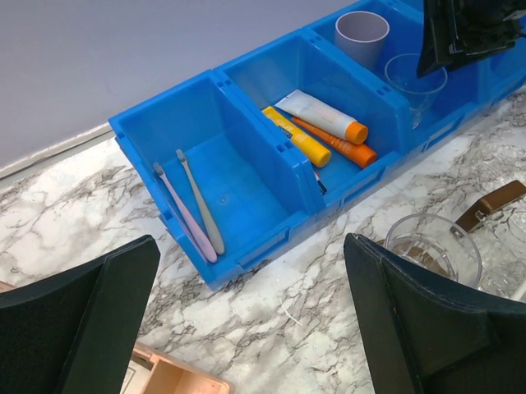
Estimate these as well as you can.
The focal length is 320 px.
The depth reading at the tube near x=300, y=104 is 510 mm.
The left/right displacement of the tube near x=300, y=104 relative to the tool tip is 65 mm to the right.
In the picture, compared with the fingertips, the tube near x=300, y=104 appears higher.
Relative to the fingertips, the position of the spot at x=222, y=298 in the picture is lower.
